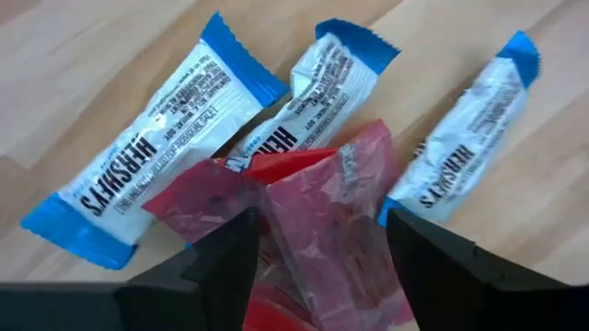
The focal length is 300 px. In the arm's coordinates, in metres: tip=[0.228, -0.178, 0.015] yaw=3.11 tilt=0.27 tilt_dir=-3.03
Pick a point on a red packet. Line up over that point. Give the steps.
Red packet: pixel (322, 216)
Going straight down, the gripper lands at: (324, 220)
Offset right in the image: about -0.002 m
Offset up in the image: about 0.004 m
Image right, in the arm's axes = (cos(yaw), sin(yaw)) = (cos(3.11), sin(3.11)) = (-1.000, 0.032)
Image up, in the arm's axes = (-sin(yaw), cos(yaw)) = (-0.032, -1.000)
Move = offset right * image right + offset up * image up = -0.002 * (-1.000, 0.032) + 0.004 * (-0.032, -1.000) = (0.002, -0.004) m
Goal = tip + move = (0.228, -0.178) + (0.002, -0.004) = (0.230, -0.182) m
Distance to move = sqrt(0.002^2 + (-0.004)^2) = 0.004 m
Already lined up (within 0.02 m)? 0.004 < 0.02, so yes
